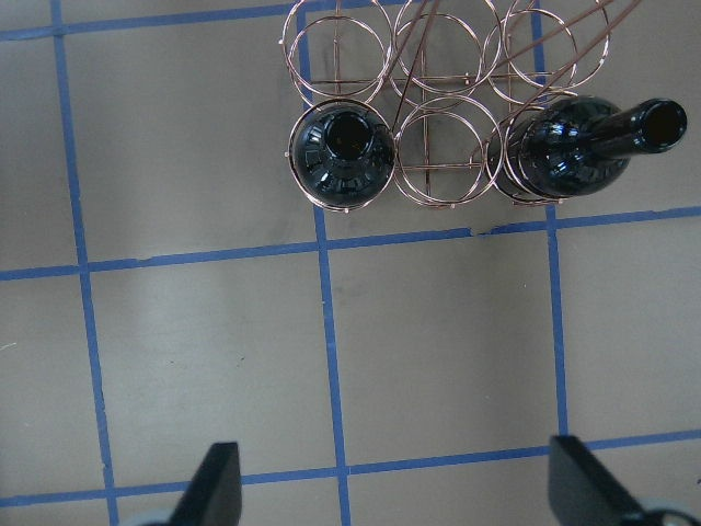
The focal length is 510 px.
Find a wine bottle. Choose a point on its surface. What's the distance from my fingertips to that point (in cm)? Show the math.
Where the fingertips would meet: pixel (391, 450), depth ≈ 16.0 cm
Wine bottle: pixel (573, 148), depth ≈ 34.4 cm
Forward = object depth − fingertip depth = 34.4 − 16.0 = 18.4 cm
Right of the fingertips ≈ 13.6 cm
Down from the fingertips ≈ -13.6 cm
Distance = √(forward² + right² + down²) = √(18.4² + 13.6² + (-13.6)²) = 26.6 cm
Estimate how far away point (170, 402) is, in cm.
52.8
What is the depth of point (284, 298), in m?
0.524
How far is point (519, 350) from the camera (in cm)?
53.3
